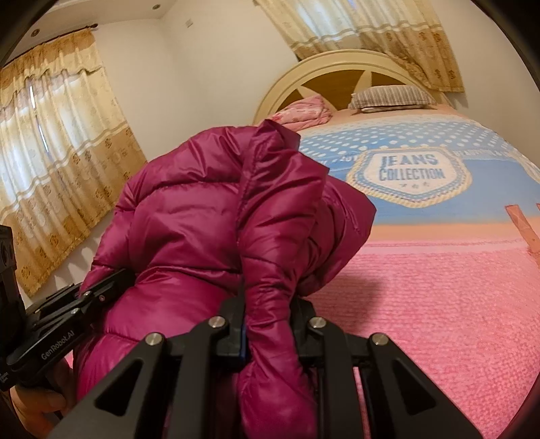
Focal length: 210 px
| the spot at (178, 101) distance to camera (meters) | 1.78 |
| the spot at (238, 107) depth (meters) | 1.90 |
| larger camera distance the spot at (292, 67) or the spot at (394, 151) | spot at (292, 67) |
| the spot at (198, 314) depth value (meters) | 0.10 |
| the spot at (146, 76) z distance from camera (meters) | 1.41 |
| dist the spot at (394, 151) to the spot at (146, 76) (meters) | 2.28 |
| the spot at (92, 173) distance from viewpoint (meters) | 1.12 |
